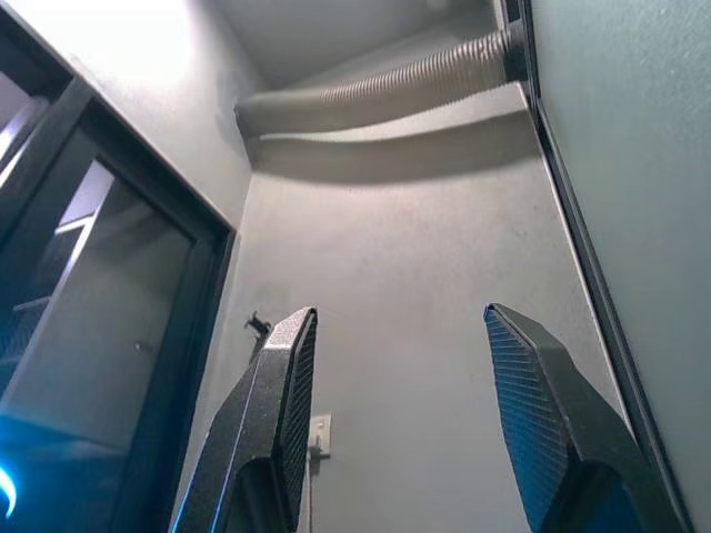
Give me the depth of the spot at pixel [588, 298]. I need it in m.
Roughly 0.990 m.
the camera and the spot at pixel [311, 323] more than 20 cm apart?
No
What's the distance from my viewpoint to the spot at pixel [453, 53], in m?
1.200 m or so.
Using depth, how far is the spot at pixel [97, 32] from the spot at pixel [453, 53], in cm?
Around 87.6 cm, point to point.
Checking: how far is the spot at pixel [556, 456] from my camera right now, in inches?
2.7 in, roughly.
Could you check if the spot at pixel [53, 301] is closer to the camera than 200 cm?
Yes
